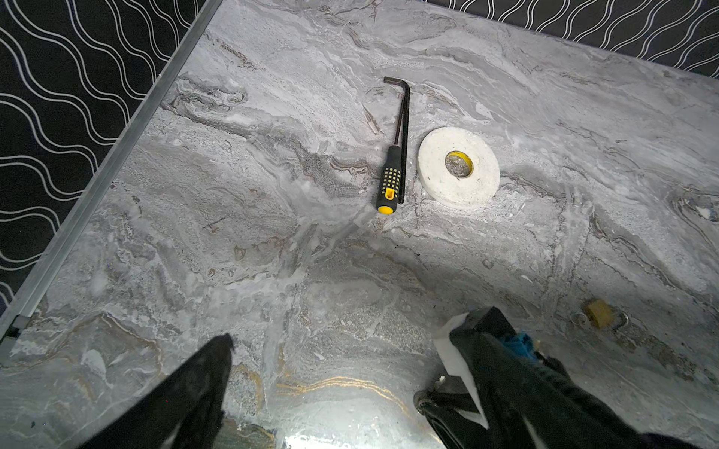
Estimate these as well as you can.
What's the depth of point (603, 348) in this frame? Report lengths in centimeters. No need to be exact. About 29 centimeters
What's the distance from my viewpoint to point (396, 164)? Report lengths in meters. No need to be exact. About 0.32 meters
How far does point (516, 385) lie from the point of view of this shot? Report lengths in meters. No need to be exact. About 0.07 meters
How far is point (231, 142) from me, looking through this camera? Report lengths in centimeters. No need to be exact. About 34 centimeters
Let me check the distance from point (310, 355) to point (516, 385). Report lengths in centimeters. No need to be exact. About 23 centimeters
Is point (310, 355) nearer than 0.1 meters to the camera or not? No
